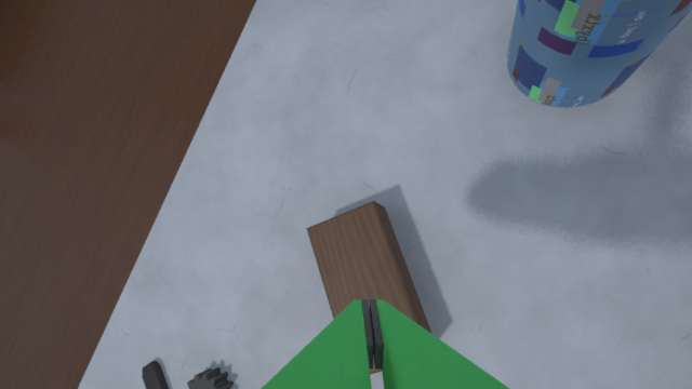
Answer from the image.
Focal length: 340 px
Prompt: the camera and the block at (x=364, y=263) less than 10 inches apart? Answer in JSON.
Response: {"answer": true}

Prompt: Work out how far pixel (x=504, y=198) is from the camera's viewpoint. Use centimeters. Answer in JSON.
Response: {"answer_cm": 22.8}

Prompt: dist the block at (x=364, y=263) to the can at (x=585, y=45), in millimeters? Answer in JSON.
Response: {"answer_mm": 160}

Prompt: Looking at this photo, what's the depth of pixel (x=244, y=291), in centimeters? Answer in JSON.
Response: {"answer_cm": 28.2}

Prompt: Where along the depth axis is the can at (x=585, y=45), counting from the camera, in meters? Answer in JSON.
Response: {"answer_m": 0.159}

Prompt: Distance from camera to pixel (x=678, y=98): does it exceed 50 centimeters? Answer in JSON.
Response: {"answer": false}

